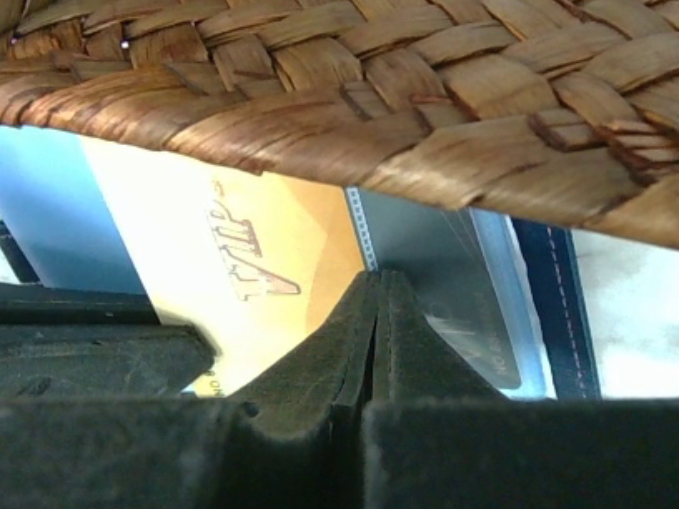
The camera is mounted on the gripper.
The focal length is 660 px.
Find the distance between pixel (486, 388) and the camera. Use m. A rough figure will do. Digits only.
0.08
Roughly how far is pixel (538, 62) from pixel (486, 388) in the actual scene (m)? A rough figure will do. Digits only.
0.04
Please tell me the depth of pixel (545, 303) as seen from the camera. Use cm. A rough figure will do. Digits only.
13
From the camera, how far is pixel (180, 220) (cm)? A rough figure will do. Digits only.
15
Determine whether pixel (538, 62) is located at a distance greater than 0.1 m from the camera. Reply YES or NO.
NO
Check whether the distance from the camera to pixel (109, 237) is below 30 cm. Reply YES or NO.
YES
